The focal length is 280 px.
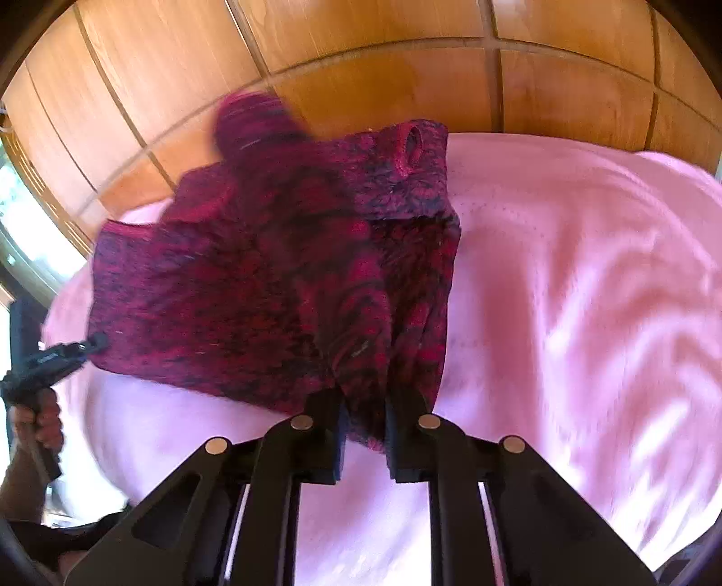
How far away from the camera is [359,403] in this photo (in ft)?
0.346

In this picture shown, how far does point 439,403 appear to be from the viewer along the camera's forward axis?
161mm

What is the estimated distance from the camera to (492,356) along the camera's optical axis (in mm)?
169

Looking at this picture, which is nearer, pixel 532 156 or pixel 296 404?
pixel 296 404

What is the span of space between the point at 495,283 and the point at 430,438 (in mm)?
161

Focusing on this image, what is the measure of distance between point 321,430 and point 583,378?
17.3cm

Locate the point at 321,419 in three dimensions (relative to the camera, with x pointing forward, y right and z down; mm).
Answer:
(81, -13, 36)

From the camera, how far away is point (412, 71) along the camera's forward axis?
1.132ft

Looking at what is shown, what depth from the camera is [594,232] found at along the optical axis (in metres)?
0.189

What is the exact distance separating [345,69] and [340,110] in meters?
0.086

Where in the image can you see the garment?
(271, 280)

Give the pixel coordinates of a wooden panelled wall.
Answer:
[361, 59]

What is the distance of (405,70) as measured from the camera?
346 millimetres

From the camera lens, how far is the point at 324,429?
0.077 meters

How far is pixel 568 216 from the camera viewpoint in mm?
212

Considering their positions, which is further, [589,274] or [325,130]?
[325,130]

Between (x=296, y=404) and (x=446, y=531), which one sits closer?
(x=446, y=531)

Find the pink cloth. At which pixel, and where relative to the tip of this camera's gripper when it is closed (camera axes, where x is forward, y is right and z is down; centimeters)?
[564, 271], offset (5.4, 16.5, -6.2)

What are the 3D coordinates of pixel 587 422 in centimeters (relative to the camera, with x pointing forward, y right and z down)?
(12.3, 14.5, 7.7)

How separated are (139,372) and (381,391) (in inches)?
10.09
